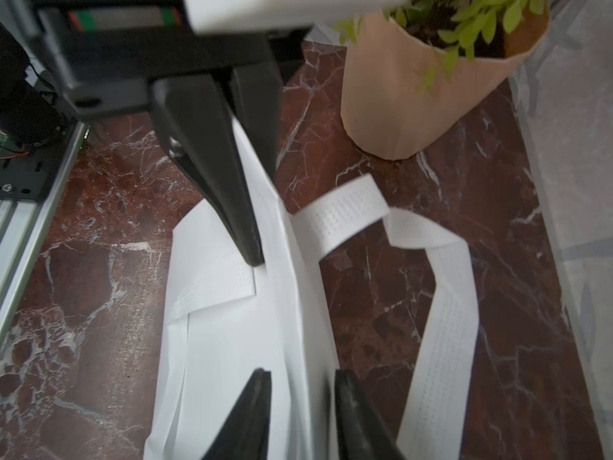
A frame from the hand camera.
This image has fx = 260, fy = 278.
Prompt: gripper has to go left to reach the bag @ (222,339)? Answer yes or no.
Response: Yes

Prompt: if the hand moves 100 mm straight ahead, does it still fall short of the bag @ (222,339)
Answer yes or no.
Response: No

